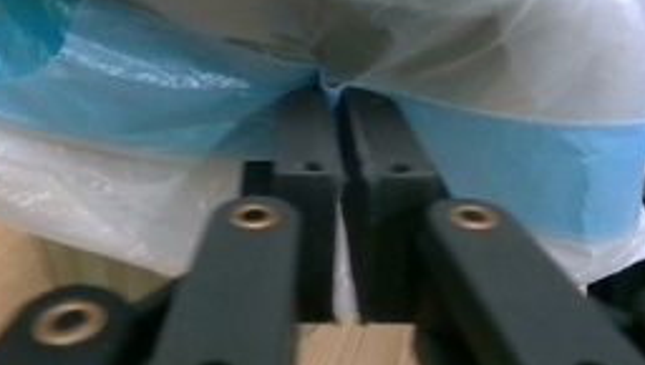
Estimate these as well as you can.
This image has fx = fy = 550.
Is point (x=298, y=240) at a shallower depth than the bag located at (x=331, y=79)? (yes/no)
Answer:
yes
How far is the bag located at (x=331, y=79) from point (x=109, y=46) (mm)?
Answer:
45 millimeters
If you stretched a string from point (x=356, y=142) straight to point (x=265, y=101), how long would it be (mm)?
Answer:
28 millimeters
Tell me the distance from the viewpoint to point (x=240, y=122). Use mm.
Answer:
113 millimeters
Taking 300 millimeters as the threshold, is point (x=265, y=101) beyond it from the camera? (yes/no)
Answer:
no
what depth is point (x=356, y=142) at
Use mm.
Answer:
93 millimeters
